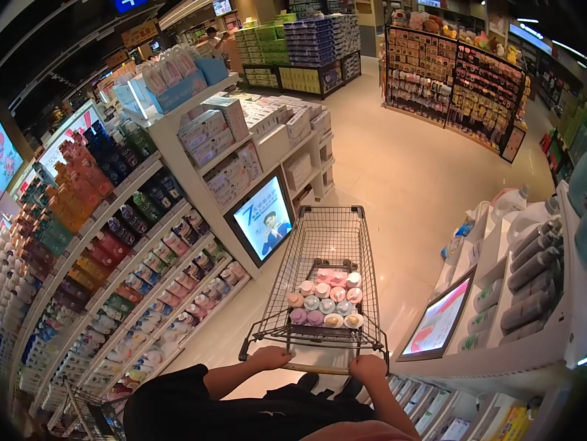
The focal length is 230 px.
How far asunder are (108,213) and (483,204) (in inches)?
90.51

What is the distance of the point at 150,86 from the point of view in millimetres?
663

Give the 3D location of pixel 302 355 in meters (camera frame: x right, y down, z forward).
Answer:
(0.084, 1.120, 1.634)

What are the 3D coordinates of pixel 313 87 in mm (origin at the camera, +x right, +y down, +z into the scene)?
(430, -2663, 3952)

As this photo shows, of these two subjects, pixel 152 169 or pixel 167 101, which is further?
pixel 152 169

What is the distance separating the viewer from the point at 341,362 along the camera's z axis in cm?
147.9

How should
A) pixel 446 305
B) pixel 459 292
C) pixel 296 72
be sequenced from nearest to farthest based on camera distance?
pixel 459 292, pixel 446 305, pixel 296 72

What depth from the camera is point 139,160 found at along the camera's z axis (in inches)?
30.94

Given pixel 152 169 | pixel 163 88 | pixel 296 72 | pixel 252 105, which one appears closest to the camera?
pixel 163 88

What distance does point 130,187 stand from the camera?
0.780 metres

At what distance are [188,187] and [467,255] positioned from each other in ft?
6.079

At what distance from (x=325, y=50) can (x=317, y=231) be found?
3695 mm

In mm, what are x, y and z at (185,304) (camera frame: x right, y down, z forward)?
(-796, 640, 1464)

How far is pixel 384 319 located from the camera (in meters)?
1.630

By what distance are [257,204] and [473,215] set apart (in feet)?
5.252

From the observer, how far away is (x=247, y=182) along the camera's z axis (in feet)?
4.280

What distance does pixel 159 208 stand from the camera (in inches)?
39.07

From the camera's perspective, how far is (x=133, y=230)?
92.4 centimetres

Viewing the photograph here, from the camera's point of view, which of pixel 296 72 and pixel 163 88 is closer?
pixel 163 88

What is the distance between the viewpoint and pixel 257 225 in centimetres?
160.1

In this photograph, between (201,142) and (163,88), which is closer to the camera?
(163,88)

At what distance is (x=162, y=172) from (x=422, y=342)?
1714 millimetres

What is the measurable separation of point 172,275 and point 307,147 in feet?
4.425
